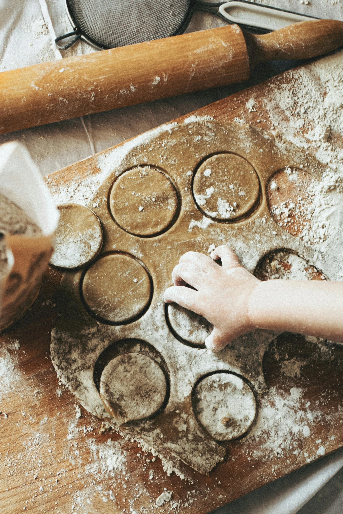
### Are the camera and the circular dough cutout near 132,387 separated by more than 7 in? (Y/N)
Y.

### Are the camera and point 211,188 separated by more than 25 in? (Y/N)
N.

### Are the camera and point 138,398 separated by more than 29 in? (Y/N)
N.

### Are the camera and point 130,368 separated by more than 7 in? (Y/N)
Y.

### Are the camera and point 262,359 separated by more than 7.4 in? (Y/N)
Y.

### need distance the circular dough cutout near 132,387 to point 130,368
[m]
0.018 m.

